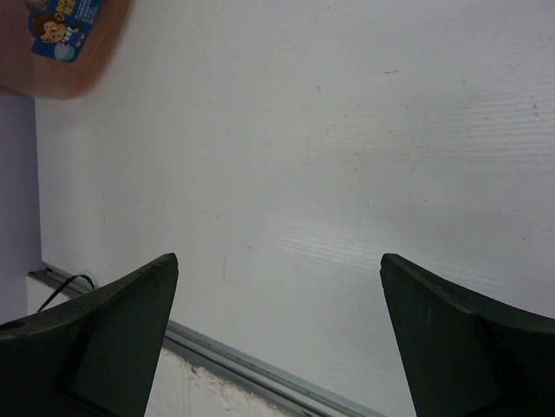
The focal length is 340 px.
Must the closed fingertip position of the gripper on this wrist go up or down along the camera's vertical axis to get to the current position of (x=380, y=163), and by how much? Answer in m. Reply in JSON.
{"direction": "up", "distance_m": 0.059}

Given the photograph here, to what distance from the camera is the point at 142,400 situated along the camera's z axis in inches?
4.42

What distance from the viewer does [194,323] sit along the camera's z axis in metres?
0.40

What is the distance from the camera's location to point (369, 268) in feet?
0.88

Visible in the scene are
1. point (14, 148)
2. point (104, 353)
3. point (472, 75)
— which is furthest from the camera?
point (14, 148)

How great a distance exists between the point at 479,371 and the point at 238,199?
0.953ft

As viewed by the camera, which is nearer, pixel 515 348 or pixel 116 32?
pixel 515 348

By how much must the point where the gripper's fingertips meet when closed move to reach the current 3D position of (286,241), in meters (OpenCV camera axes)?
(0.006, 0.005, 0.167)

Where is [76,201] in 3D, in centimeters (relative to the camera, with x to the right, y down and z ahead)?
(-34.6, -1.6, 57.0)

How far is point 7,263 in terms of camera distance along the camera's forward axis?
67.7 centimetres

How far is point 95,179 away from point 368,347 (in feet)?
1.53

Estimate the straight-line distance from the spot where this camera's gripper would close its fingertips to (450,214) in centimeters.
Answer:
14.6

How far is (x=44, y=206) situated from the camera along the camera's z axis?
655 millimetres

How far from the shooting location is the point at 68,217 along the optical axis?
1.954ft

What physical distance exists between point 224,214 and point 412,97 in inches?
8.38

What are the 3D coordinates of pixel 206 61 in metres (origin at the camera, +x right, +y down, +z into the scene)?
(-0.080, -0.160, 0.364)

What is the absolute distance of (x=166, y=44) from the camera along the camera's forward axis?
402 millimetres

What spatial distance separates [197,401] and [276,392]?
0.13m

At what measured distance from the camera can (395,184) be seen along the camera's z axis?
253 mm

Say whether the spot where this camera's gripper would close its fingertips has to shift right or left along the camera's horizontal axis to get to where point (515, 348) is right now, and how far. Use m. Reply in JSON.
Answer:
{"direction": "right", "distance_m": 0.047}

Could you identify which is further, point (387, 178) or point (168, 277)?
point (387, 178)

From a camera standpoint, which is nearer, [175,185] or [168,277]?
[168,277]

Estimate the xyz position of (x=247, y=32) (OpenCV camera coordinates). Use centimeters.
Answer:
(-3.3, -17.2, 32.8)

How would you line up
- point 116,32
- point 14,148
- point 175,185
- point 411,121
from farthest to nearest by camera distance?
1. point 14,148
2. point 116,32
3. point 175,185
4. point 411,121

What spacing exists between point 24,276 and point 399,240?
0.78 meters

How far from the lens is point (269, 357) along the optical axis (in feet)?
1.10

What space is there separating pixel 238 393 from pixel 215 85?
1.072 ft
